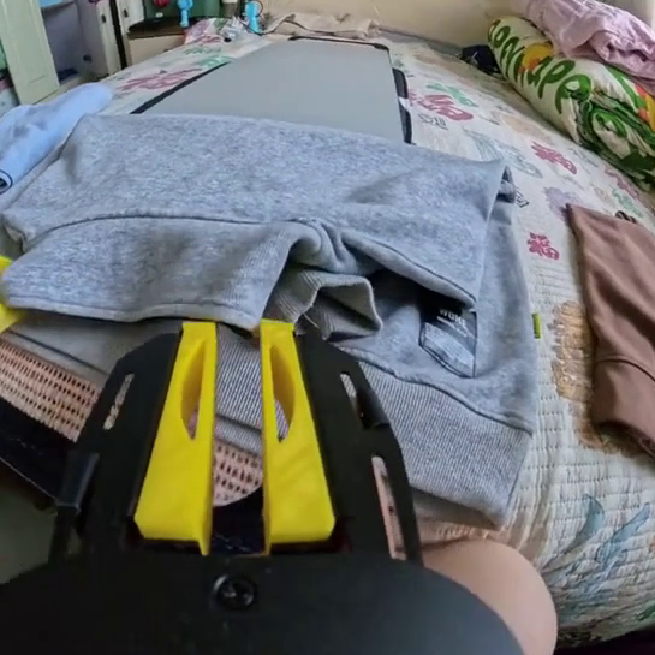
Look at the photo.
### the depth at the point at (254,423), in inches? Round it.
7 in

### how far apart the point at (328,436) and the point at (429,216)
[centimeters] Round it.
26 cm

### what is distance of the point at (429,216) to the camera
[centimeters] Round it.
29 cm

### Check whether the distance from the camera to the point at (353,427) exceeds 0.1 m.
No

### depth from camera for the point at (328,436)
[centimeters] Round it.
8 cm

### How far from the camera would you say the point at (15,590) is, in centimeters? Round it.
3 cm

